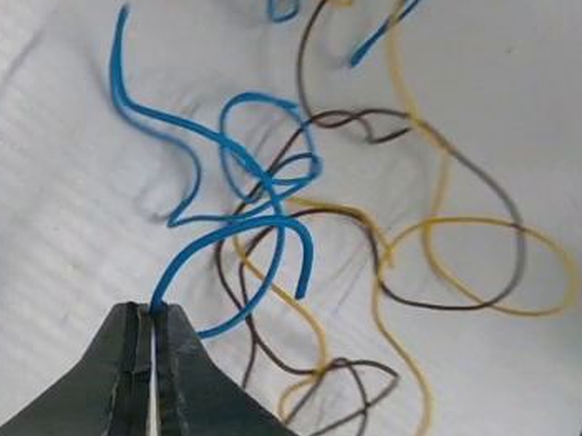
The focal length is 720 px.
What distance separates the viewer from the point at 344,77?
28.3 centimetres

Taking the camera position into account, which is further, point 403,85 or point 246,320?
point 403,85

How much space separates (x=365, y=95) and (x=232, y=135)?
64mm

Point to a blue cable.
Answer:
(229, 184)

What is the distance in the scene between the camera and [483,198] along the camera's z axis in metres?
0.341

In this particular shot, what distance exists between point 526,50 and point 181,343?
28.1cm

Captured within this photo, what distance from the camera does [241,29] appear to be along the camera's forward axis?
251 mm

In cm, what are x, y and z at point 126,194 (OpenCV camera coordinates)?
(-5.5, -0.8, 23.1)

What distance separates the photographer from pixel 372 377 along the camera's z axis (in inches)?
12.33

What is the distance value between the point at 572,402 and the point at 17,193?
323mm

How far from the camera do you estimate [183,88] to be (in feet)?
0.786

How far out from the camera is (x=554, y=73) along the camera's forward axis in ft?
1.184

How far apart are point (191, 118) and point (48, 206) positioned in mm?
58

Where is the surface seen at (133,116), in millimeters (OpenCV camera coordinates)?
(-52, -33, 229)

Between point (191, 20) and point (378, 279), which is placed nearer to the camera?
point (191, 20)

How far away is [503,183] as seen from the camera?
0.348m

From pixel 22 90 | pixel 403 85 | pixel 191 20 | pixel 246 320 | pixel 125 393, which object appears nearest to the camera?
pixel 125 393

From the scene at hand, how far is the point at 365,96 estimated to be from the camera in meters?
0.291
